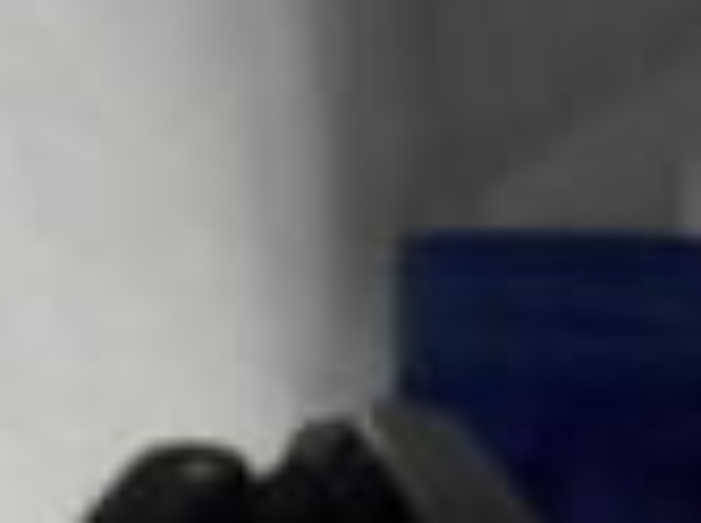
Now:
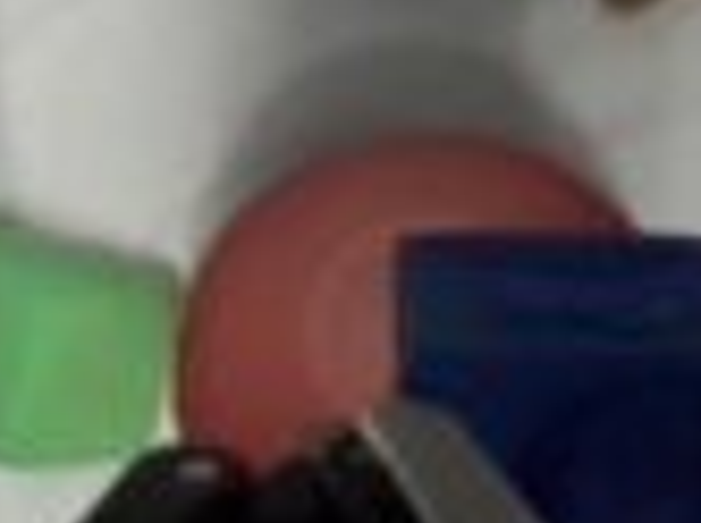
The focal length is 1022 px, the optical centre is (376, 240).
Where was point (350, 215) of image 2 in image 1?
out of view
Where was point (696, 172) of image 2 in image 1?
out of view
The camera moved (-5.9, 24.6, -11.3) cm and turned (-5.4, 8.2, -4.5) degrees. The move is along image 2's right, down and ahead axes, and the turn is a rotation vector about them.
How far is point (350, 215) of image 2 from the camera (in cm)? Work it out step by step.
Match in image 1: out of view, so can't triangulate
Estimated depth ~ 38.0 cm
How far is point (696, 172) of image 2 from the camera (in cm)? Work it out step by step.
Match in image 1: out of view, so can't triangulate
Estimated depth ~ 39.7 cm
